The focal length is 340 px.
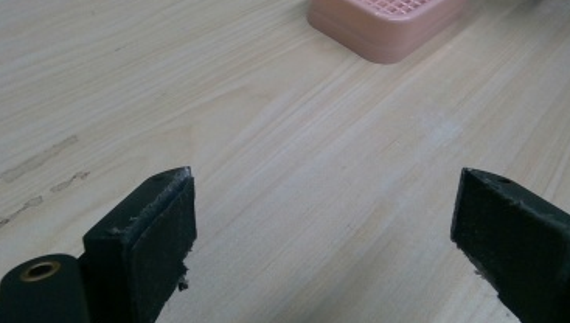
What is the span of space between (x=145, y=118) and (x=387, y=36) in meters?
0.165

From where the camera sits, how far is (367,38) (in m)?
0.234

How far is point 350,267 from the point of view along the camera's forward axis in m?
0.157

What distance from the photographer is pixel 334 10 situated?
0.240 metres

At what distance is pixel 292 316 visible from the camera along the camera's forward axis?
144 mm

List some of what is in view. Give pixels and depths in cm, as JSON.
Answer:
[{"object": "pink dish", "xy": [389, 13], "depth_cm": 23.7}]

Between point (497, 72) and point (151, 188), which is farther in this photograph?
point (497, 72)

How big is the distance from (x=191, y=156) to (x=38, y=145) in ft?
0.280

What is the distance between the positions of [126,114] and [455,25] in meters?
0.260

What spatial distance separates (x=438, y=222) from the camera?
17.2 centimetres

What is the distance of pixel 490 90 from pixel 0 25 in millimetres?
351

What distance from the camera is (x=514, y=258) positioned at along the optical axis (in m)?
0.075

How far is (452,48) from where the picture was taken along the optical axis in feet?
0.838

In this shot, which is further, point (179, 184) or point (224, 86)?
point (224, 86)

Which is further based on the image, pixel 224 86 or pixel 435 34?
pixel 435 34

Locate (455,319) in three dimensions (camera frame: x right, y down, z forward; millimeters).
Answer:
(76, 70, 146)

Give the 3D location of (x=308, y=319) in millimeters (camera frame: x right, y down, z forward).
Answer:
(10, 68, 144)

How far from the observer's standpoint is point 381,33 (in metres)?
0.227
